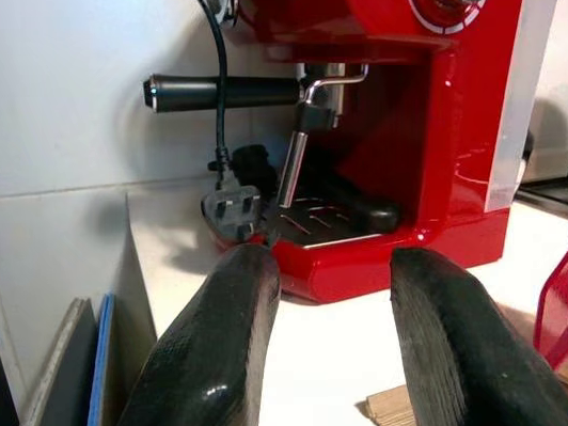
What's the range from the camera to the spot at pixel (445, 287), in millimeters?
Approximately 74 millimeters.
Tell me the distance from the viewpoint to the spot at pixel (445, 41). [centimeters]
30.1 centimeters, roughly.
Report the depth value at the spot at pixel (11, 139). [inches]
Approximately 16.8 inches.
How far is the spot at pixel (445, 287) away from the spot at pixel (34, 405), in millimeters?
Looks like 364 millimeters.
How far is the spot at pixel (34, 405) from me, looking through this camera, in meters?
Its depth is about 0.333 meters.
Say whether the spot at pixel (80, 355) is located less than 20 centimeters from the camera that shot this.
no
